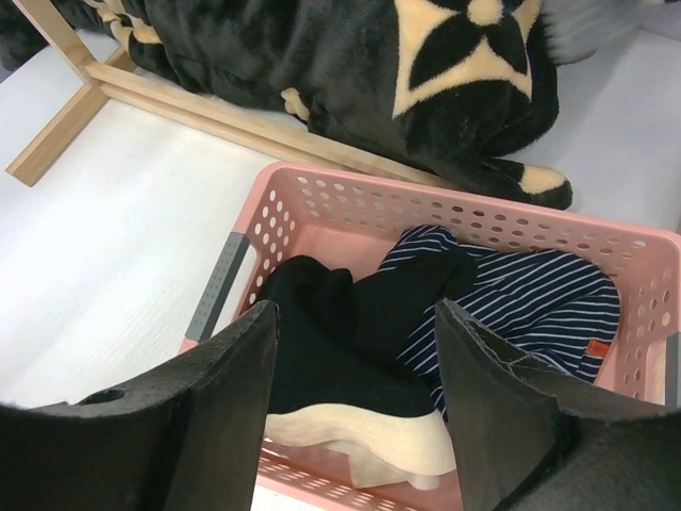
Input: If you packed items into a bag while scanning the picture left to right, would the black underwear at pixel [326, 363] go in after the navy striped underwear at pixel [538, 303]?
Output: no
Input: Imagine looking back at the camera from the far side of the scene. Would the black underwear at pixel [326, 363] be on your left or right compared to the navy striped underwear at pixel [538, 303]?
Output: right
